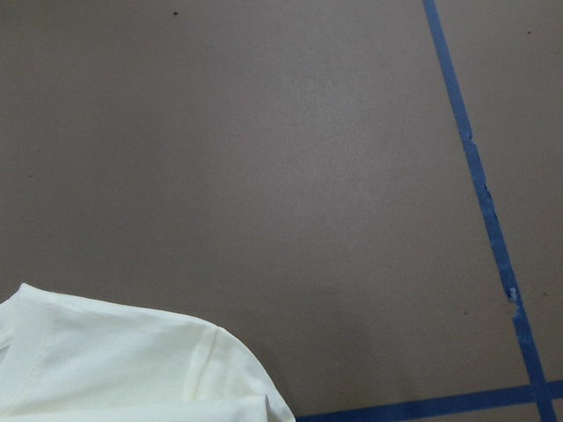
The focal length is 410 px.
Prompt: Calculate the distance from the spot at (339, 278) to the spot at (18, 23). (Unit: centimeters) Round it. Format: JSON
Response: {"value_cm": 34}

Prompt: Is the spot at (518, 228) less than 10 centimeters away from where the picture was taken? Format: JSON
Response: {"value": false}

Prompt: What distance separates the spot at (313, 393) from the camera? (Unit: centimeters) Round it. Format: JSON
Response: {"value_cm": 25}

